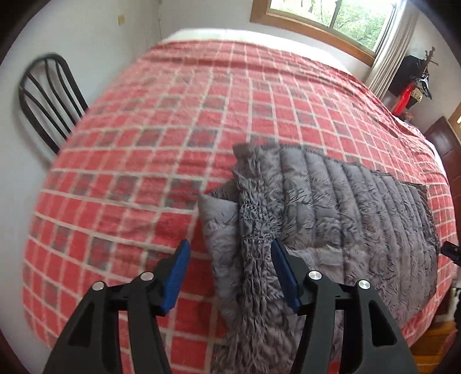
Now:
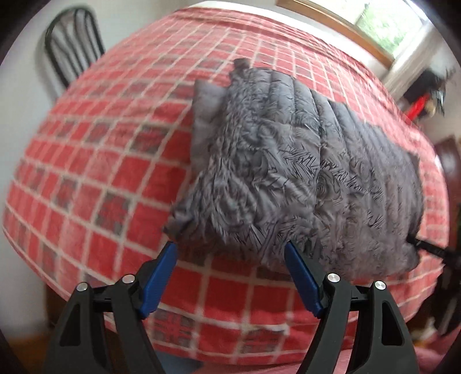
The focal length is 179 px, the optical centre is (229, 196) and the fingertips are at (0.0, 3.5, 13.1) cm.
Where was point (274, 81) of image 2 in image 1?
[286, 172]
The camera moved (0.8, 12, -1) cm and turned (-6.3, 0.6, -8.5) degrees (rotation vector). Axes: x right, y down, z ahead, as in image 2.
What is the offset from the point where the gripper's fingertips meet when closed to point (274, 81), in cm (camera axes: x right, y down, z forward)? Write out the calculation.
In image 1: (286, 172)
Lens distortion: too large to triangulate
Estimated depth ≈ 22.8 cm
Right of the camera ≈ 7.0 cm
Down from the camera ≈ -17.9 cm
Offset = (right, down, depth) - fingertips = (7.0, -17.9, 22.8) - (0.0, 3.5, 13.1) = (7.0, -21.4, 9.7) cm
If I closed now, would that point be between the fingertips? no
